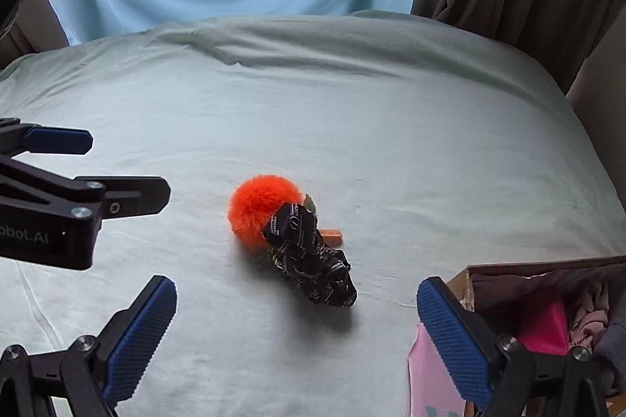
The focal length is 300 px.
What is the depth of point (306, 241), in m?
0.205
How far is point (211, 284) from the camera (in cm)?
28.0
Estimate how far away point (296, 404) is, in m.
0.217
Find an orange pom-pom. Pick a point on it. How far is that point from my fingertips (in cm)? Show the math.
Where the fingertips would meet: pixel (296, 280), depth ≈ 12.9 cm
Orange pom-pom: pixel (260, 196), depth ≈ 27.0 cm
Ahead = object depth - fingertip depth = 27.0 - 12.9 = 14.1 cm
Right of the fingertips ≈ -3.2 cm
Down from the fingertips ≈ -3.8 cm
Distance = sqrt(ahead^2 + right^2 + down^2) = sqrt(14.1^2 + (-3.2)^2 + (-3.8)^2) = 14.9 cm
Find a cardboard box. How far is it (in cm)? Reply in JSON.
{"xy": [473, 280], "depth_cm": 18.7}
